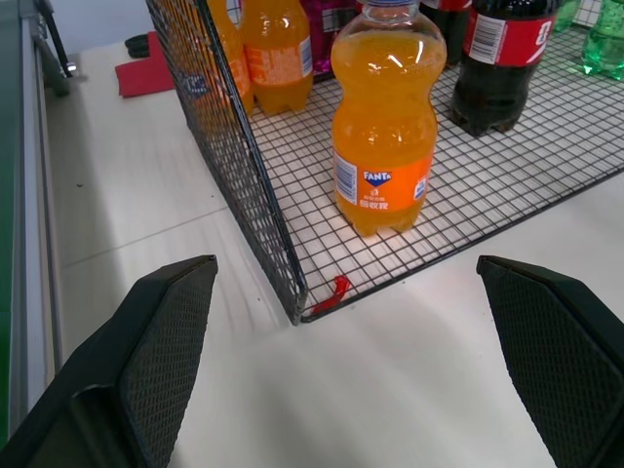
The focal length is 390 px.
What distance separates pixel <316, 412> from the camera? Answer in cm.
Answer:
Around 19.5 cm.
How far is pixel <236, 449> from me, looking through this camera? Answer in cm.
Answer:
That's 18.7 cm.
Which object, pixel <506, 196> or pixel <415, 273>, has more distance to the camera?
Answer:
Pixel <506, 196>, by depth.
Do you think pixel <595, 311> or pixel <394, 362> is closer to the camera?
Answer:
Pixel <595, 311> is closer to the camera.
What is the distance between the camera and pixel <41, 33>? Answer in cm.
Answer:
Roughly 39.9 cm from the viewpoint.
